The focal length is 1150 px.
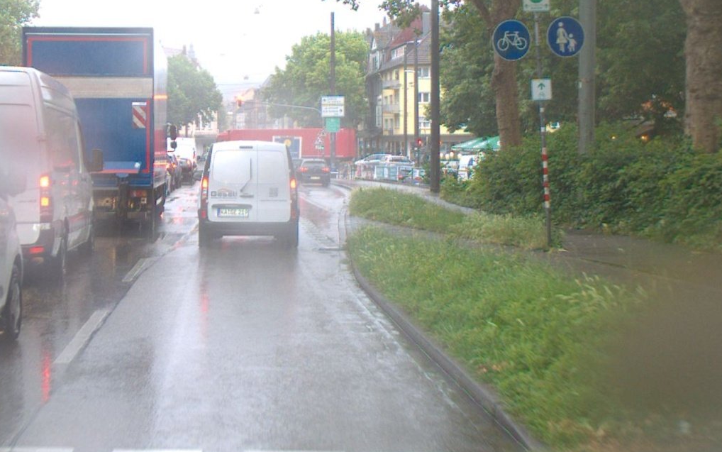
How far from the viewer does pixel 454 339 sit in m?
9.29

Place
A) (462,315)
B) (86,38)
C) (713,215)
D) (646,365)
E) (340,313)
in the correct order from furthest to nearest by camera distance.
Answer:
(86,38), (713,215), (340,313), (462,315), (646,365)

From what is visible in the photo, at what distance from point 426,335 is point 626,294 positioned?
1847 mm

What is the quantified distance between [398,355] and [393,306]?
2.80 m

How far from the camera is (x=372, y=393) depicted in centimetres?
763

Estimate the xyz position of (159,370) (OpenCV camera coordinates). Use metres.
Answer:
(-3.87, 2.63, 21.91)

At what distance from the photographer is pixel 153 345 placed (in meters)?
22.0

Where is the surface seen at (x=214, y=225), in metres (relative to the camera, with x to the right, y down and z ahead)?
(-2.45, -0.01, 19.00)

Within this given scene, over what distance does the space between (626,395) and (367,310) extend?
552 cm

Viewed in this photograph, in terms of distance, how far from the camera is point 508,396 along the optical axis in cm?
710

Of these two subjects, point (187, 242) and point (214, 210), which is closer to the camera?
point (214, 210)

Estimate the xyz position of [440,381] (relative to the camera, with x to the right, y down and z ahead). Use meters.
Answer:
(0.56, 1.04, 8.25)

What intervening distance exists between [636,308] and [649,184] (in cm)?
1149

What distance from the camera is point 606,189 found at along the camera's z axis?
22.2 m

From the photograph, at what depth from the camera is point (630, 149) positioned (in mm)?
22559

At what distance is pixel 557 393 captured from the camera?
22.6 ft

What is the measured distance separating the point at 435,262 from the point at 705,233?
241 inches

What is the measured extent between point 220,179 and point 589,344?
41.8 ft

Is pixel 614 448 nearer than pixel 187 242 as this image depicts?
Yes

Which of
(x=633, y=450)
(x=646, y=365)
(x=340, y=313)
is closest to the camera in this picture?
(x=633, y=450)

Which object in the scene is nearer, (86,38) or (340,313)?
(340,313)

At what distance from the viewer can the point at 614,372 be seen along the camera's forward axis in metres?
6.71

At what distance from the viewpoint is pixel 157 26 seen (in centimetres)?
2174
